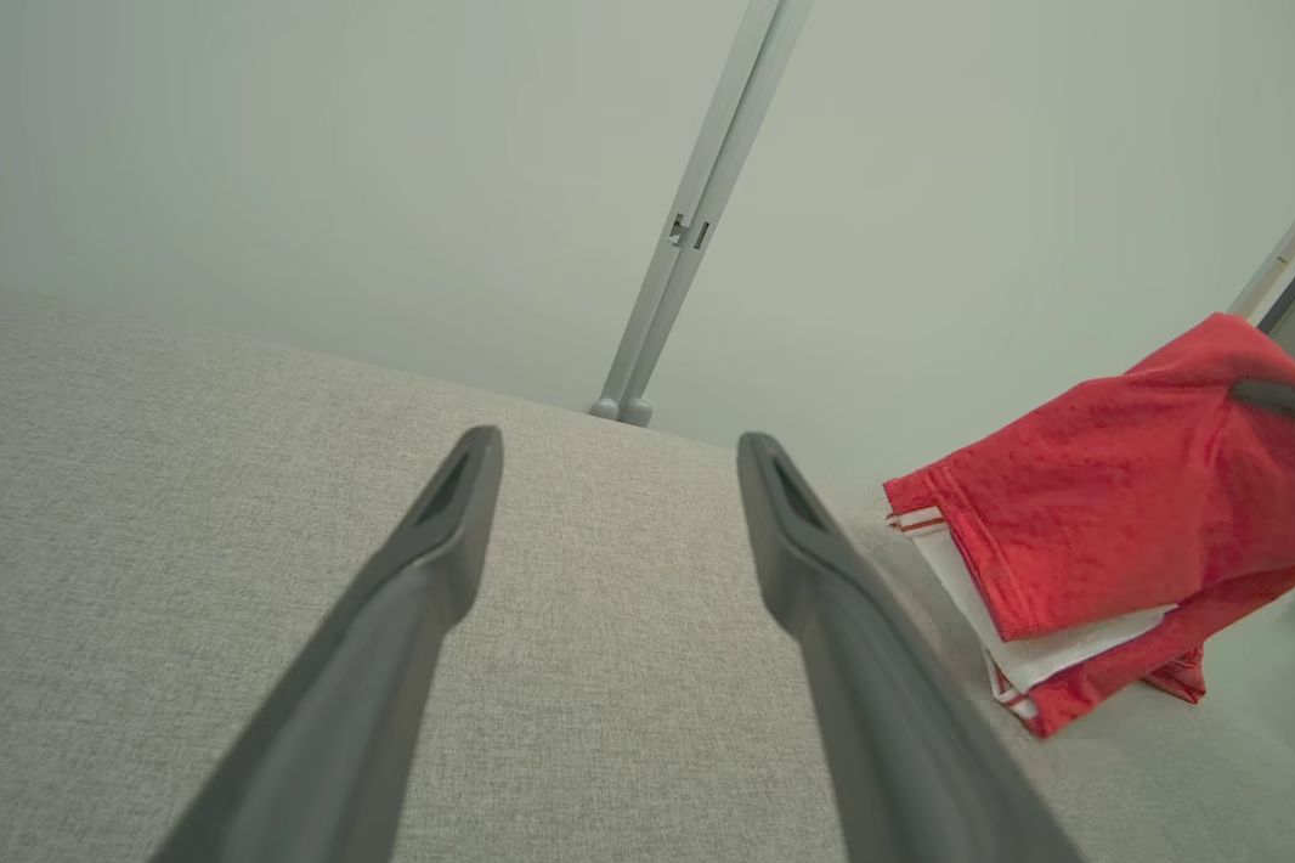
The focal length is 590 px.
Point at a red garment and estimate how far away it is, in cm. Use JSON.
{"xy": [1154, 496], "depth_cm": 29.5}
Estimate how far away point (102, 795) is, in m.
0.16
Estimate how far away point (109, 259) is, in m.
0.60
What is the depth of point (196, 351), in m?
0.36
